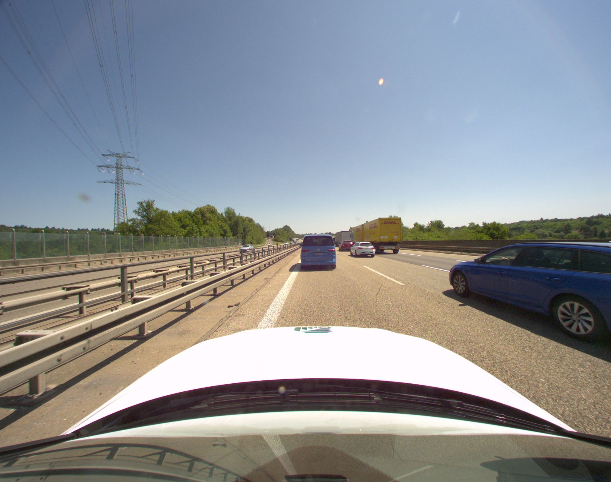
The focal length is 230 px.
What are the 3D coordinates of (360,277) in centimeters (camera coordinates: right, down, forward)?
(201, 151, 913)

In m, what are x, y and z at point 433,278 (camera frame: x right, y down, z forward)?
(4.79, 1.50, 8.86)

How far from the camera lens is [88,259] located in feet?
80.5

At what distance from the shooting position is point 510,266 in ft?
15.1

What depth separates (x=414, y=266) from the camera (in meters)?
13.3

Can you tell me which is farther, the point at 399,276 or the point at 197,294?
the point at 399,276

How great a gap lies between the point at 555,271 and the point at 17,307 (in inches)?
357

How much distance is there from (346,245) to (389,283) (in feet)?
81.9

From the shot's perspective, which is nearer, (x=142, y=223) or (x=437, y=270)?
(x=437, y=270)

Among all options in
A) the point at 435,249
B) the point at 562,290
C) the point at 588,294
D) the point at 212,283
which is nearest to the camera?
the point at 588,294

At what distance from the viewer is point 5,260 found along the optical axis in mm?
17975

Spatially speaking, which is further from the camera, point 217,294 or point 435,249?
point 435,249

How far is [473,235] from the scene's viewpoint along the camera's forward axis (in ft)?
262

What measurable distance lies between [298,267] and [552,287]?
10.5 meters

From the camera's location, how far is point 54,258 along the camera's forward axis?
69.7 ft

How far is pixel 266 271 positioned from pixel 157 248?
33.6m

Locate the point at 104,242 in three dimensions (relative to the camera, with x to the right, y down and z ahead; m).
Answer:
(-23.91, 0.30, 26.64)

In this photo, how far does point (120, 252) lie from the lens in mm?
28817

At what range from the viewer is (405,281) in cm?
840

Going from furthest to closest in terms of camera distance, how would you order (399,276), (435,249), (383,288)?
1. (435,249)
2. (399,276)
3. (383,288)

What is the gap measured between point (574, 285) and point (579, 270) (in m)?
0.25

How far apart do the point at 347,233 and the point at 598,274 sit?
53790 mm

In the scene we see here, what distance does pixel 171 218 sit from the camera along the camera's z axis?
76.4 metres
